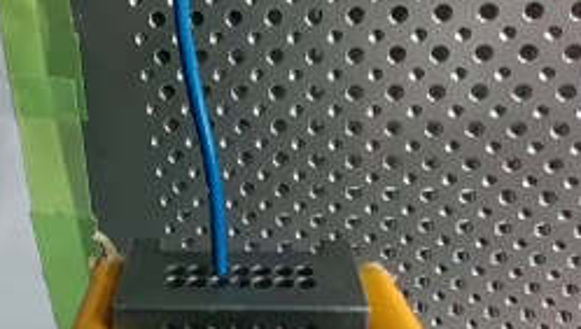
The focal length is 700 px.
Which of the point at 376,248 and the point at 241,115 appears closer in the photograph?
the point at 241,115

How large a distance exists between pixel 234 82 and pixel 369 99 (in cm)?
7.1

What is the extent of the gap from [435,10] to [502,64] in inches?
1.68

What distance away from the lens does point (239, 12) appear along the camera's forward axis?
35.3cm

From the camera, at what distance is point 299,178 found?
0.395 m

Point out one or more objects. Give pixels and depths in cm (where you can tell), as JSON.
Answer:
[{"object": "black rectangular connector", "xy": [241, 292]}, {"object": "perforated metal counter", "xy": [491, 117], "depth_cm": 36.3}, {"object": "blue cable", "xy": [197, 82]}]

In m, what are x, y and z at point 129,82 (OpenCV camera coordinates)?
(-0.087, -0.044, 0.376)

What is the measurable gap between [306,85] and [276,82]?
16 mm

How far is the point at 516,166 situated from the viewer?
379 millimetres

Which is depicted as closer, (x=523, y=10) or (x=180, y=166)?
(x=523, y=10)

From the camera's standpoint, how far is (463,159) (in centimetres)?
37.6

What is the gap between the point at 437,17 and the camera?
1.132 ft

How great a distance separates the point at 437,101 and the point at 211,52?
0.117 metres

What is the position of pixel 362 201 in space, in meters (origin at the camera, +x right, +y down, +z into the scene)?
(0.040, 0.021, 0.396)

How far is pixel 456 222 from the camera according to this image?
0.396 metres

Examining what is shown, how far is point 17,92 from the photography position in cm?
38.6

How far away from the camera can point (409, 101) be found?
36.4 centimetres

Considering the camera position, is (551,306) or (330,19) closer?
(330,19)
